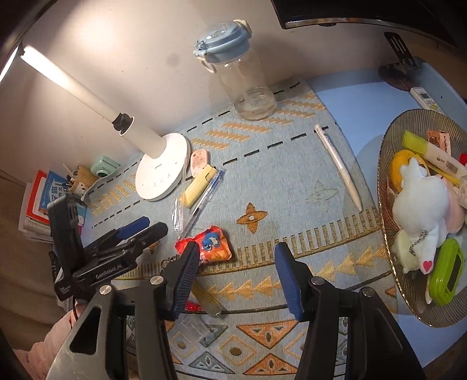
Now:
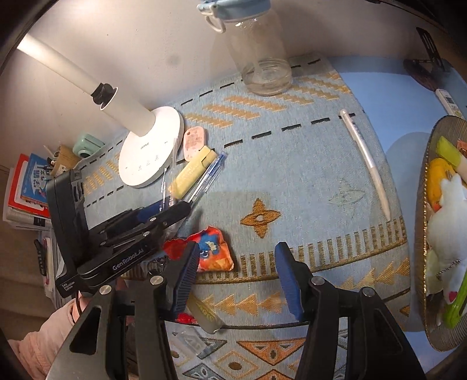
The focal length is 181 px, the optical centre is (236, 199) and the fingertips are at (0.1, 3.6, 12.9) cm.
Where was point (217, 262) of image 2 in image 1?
[218, 253]
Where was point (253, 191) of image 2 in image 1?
[246, 197]
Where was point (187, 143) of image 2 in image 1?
[193, 163]
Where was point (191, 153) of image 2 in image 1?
[197, 170]
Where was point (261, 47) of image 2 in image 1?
[247, 79]
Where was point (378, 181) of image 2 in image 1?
[348, 179]
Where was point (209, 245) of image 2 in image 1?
[212, 240]
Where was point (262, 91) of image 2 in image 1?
[252, 116]
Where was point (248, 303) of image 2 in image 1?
[245, 289]
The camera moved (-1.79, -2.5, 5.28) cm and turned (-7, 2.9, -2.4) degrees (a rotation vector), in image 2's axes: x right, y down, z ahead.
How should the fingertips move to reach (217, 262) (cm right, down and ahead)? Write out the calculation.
Same point in image 1: (218, 253)
Lens distortion: small
Without the rotation = (218, 253) rotated by (7, -2.9, 2.4) degrees = (208, 229)
Disparity in y = 229 - 262 = -33 px
Pixels from centre = 229 - 199 = 30 px
Depth = (focal length × move down - pixels from centre × move ahead) / disparity = (181 × (-2.5) - 30 × 5.28) / (-33) = (-452.5 - 158.4) / (-33) = -610.9 / (-33) = 18.5 cm
Right of the camera ≈ -2.0 cm
Down from the camera ≈ 6.7 cm
Offset = (right, down, depth) - fingertips = (-2.0, 6.7, 18.5) - (0.1, 3.6, 12.9) = (-2.1, 3.1, 5.6) cm
If I closed now, would that point be between the fingertips? no
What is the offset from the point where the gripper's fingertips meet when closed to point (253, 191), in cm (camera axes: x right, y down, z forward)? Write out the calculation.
Same point in image 1: (246, 197)
Lens distortion: small
Without the rotation = (246, 197) rotated by (7, -2.9, 2.4) degrees = (237, 175)
Disparity in x = 237 - 253 = -16 px
Pixels from centre = 237 - 236 = 1 px
Depth = (focal length × move right - pixels from centre × move ahead) / disparity = (181 × (-1.79) - 1 × 5.28) / (-16) = (-323.99 - 5.28) / (-16) = -329.27 / (-16) = 20.6 cm
Right of the camera = (x - centre x) × depth / focal length = (253 - 236) × 20.6 / 181 = 1.9 cm
Down from the camera = (y - centre y) × depth / focal length = (191 - 199) × 20.6 / 181 = -0.9 cm
Offset = (right, down, depth) - fingertips = (1.9, -0.9, 20.6) - (0.1, 3.6, 12.9) = (1.8, -4.5, 7.7) cm
If I closed now, would that point be between the fingertips? no
